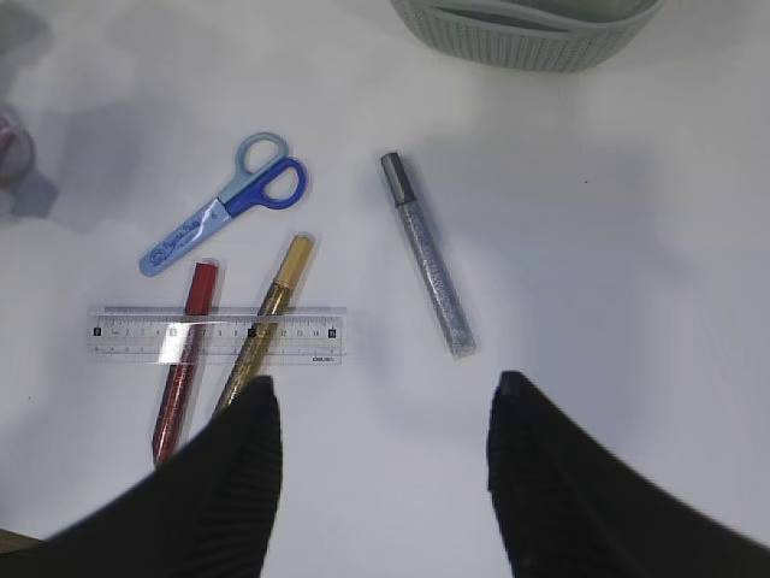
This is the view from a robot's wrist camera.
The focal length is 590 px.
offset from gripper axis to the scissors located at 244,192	Left: 8 cm, down: 4 cm
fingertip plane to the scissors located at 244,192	26 cm
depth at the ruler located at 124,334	38 cm
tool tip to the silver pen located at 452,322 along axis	20 cm
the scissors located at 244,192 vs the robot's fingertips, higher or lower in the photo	Higher
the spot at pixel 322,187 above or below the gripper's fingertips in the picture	Above
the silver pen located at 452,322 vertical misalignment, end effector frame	Down: 10 cm
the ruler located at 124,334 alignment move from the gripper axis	Left: 16 cm, down: 12 cm
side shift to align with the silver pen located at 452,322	Right: 5 cm
